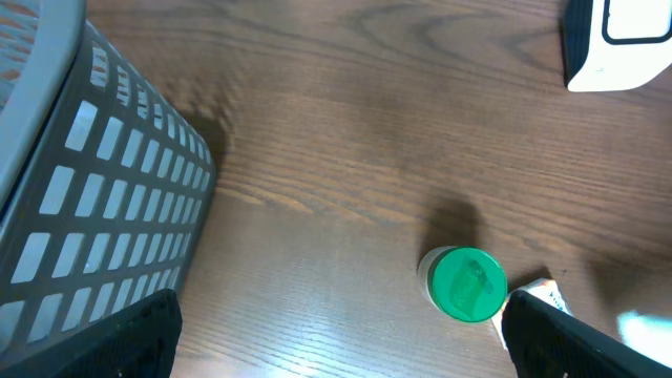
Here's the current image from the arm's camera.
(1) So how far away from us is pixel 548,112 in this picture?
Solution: Roughly 40.4 centimetres.
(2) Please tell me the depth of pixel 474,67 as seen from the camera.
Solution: Roughly 41.9 centimetres.
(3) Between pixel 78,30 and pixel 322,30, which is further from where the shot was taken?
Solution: Pixel 322,30.
